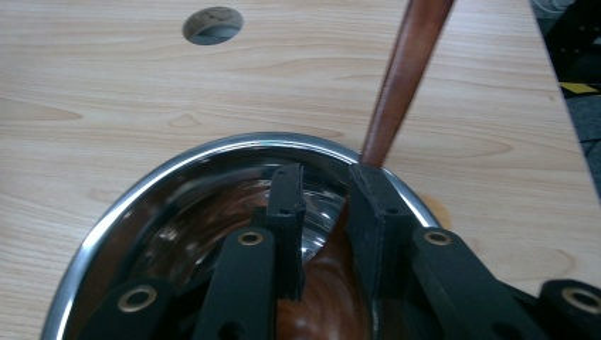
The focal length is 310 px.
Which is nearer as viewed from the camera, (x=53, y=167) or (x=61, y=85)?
(x=53, y=167)

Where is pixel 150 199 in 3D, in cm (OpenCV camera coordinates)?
(-5.9, 1.2, 12.1)

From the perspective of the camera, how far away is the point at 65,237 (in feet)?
0.543

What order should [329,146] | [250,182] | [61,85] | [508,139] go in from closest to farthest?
[329,146], [250,182], [508,139], [61,85]

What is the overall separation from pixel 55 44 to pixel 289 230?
0.939 ft

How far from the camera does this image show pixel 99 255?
11.0cm

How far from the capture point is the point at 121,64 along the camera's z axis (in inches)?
9.13

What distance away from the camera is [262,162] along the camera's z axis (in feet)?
0.384

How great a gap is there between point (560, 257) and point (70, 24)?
0.379 metres

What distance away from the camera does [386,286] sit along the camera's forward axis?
7.7 cm

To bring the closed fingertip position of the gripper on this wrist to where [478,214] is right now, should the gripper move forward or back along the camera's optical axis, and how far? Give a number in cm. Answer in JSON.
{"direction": "forward", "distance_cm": 4.7}

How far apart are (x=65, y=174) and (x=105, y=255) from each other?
0.107 metres

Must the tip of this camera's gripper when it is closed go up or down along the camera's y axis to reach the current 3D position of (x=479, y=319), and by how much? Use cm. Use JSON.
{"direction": "down", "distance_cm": 1.7}

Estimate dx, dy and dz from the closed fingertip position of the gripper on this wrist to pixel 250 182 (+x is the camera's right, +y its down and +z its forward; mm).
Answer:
(-29, -2, 13)

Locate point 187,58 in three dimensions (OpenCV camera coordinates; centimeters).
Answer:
(-8.4, -8.4, 23.1)

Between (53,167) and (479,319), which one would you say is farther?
(53,167)

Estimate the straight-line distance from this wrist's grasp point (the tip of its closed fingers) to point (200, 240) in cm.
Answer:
6.0

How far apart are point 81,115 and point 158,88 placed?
53 millimetres

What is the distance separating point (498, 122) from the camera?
18.8cm

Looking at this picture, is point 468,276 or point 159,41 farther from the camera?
point 159,41

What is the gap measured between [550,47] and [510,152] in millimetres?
1163

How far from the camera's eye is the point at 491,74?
20.8 centimetres

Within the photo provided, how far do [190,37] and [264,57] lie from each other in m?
0.077

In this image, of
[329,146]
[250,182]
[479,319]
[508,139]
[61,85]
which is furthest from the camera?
[61,85]

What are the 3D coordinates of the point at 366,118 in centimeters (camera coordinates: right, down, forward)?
(4.2, -3.2, 19.4)

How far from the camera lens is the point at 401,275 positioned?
0.075m

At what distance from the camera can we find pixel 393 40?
0.229 meters
